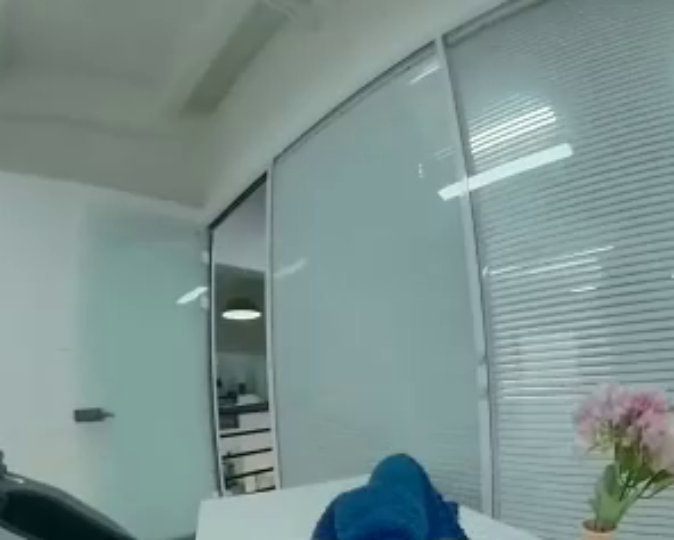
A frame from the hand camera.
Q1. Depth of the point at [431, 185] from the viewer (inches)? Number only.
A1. 44.9

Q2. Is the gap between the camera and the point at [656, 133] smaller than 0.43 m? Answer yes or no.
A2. No.

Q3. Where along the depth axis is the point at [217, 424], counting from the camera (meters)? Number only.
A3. 2.265

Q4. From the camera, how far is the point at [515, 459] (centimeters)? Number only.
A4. 70.5

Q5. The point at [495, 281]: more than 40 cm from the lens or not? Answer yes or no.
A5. Yes.

